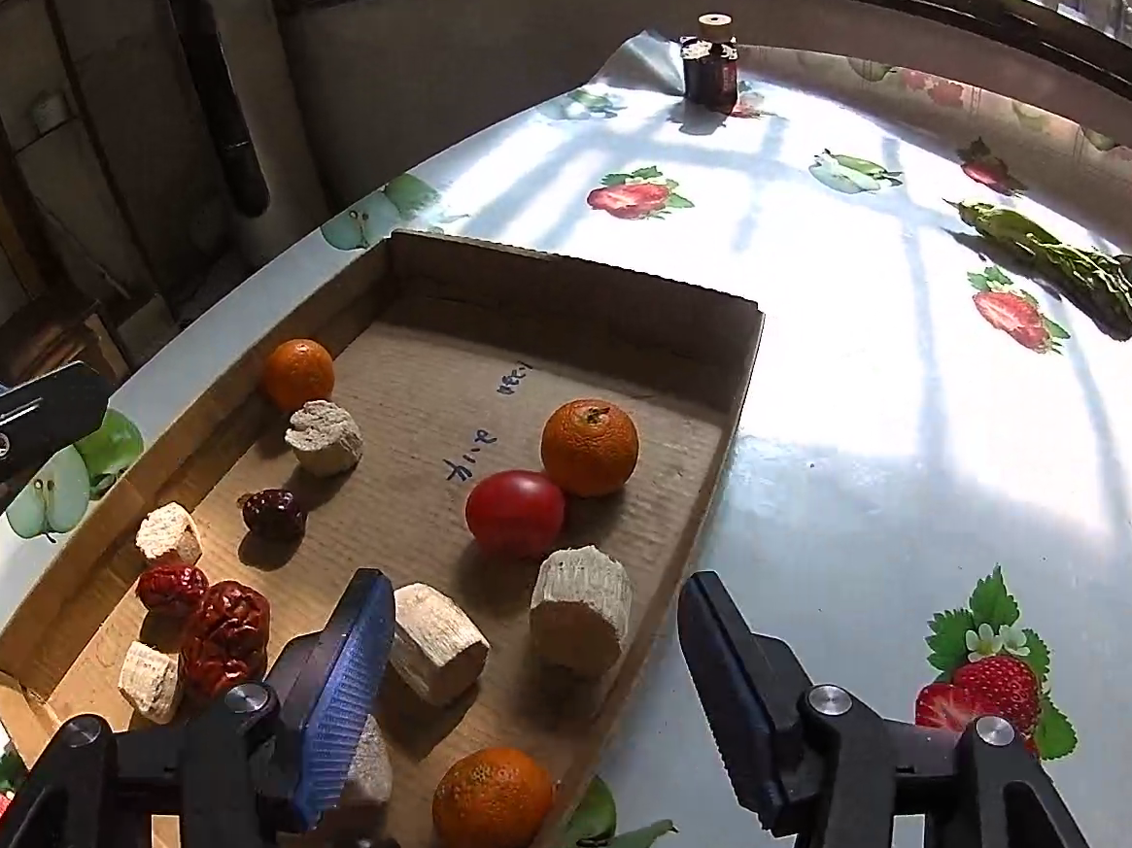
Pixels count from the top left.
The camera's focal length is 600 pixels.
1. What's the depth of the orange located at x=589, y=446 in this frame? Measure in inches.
The camera is 7.9 in from the orange located at x=589, y=446.
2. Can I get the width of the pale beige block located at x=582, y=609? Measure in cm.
Roughly 2.9 cm.
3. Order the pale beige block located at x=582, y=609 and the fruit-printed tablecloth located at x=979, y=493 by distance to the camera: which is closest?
The closer one is the pale beige block.
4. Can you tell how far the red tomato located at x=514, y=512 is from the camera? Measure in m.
It's about 0.188 m away.
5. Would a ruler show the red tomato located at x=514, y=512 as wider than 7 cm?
no
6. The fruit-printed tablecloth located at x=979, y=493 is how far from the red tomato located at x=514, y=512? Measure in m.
I'd say 0.190 m.
